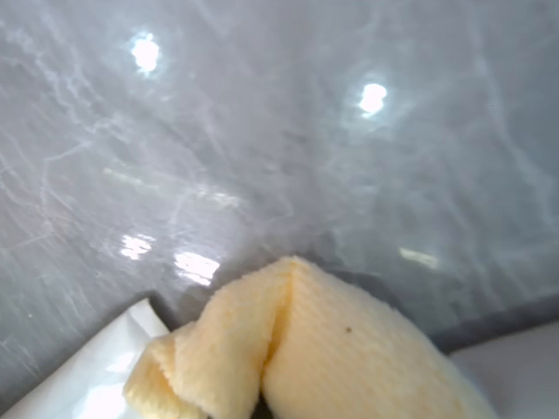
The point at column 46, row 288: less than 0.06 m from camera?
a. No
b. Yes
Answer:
a
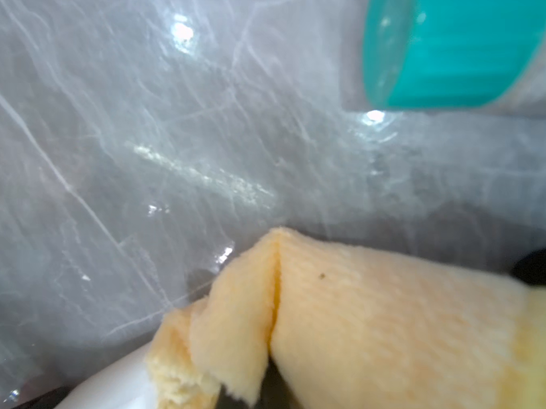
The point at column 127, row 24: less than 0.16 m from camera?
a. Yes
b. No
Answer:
a
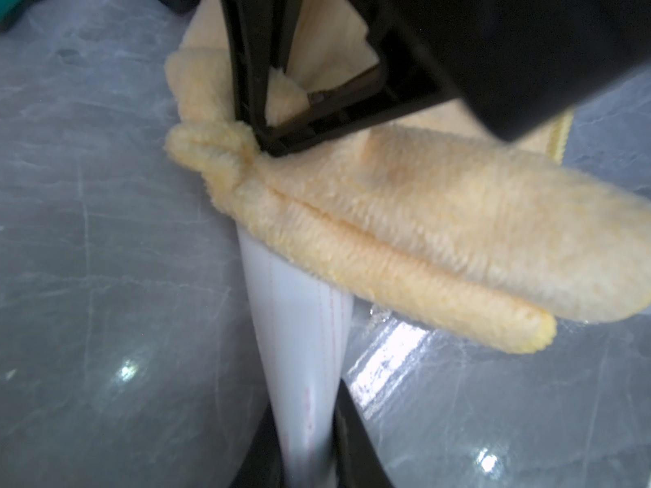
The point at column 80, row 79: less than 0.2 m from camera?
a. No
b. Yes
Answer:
b
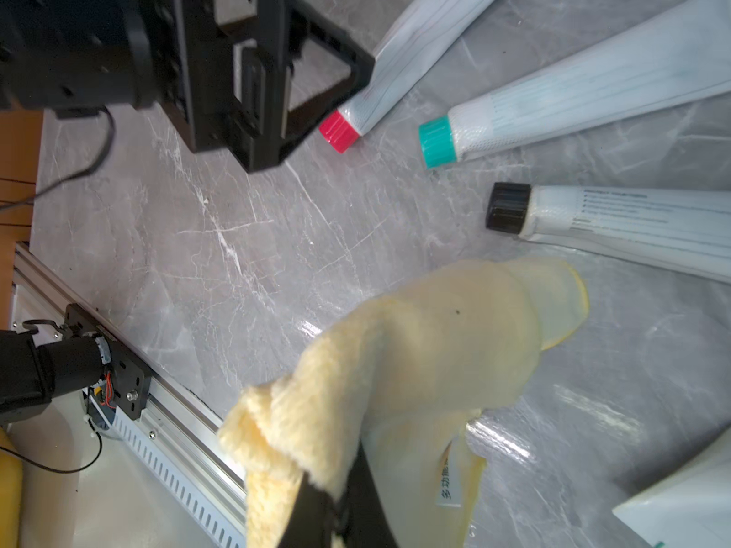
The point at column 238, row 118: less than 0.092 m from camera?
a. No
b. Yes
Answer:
a
